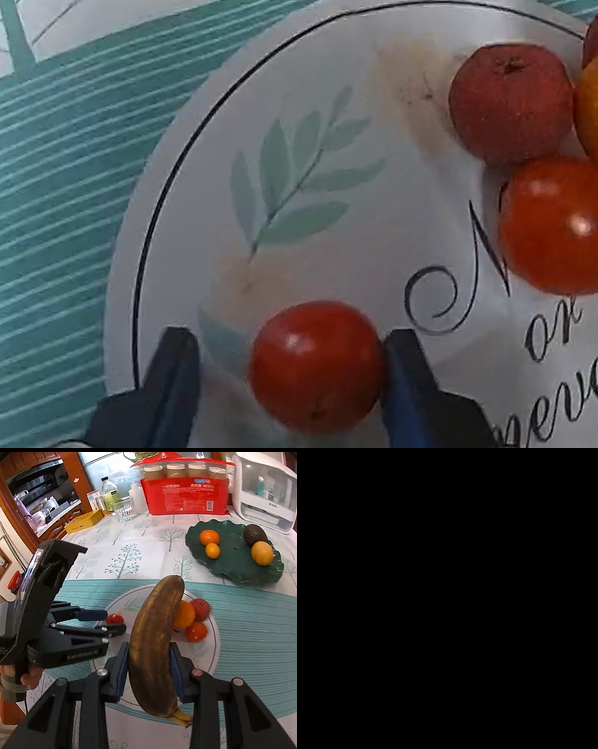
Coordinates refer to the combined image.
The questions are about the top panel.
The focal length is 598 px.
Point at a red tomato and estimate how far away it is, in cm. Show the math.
Location: (318, 380)
Edges: (248, 385), (383, 353)
Size in the image = √((383 - 248)² + (385 - 353)²) = 139 px
Actual size ≈ 2.6 cm
Depth = focal length × actual size / size in the image = 598 × 2.6 / 139 = 11.2 cm
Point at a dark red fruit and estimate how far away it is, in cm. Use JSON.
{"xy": [513, 109], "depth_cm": 12.9}
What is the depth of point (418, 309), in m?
0.137
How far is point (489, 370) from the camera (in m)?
0.133
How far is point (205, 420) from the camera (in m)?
0.123
